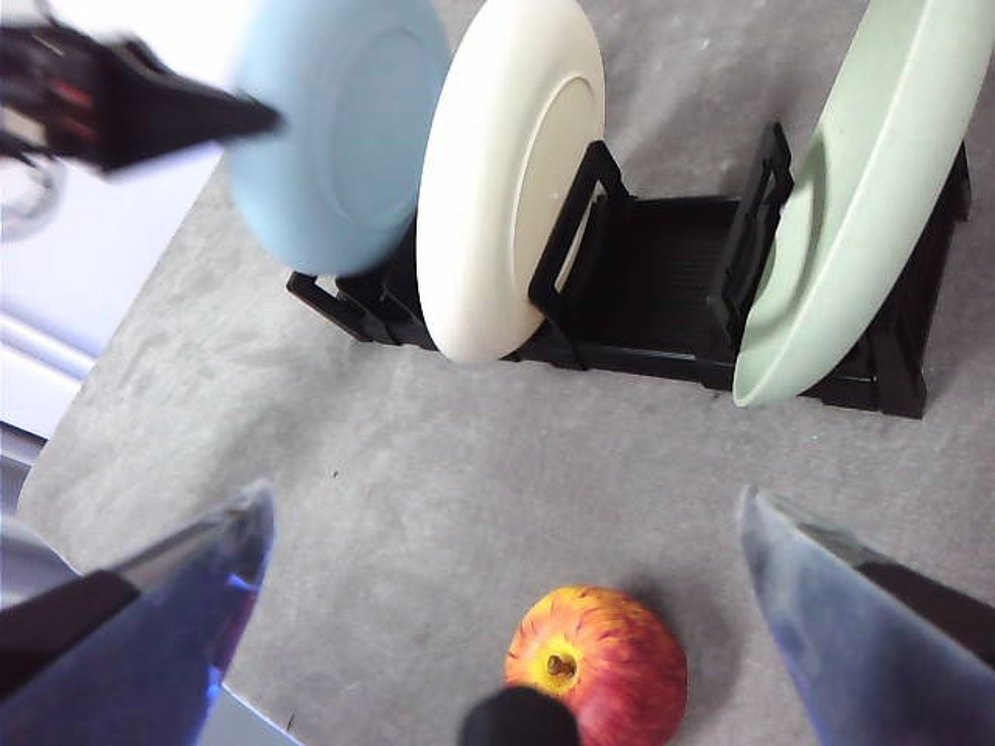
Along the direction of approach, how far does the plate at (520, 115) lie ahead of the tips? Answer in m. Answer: Along where the gripper points, the separation between its tips and the plate at (520, 115) is 0.204 m.
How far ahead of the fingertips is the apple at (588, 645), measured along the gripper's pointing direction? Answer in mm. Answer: Along where the gripper points, the separation between its tips and the apple at (588, 645) is 105 mm.
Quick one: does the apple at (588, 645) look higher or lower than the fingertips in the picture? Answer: In the picture, the apple at (588, 645) appears lower than the fingertips.
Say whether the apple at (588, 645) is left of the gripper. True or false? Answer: false
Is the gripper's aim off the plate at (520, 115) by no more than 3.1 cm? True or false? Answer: false
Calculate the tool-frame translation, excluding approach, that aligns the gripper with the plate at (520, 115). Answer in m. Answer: Aligning the claw with the plate at (520, 115) in the gripper's own frame takes 0.005 m right and 0.066 m up.
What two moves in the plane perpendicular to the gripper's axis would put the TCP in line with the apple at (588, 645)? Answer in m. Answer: Aligning the claw with the apple at (588, 645) in the gripper's frame takes 0.032 m right and 0.130 m down.
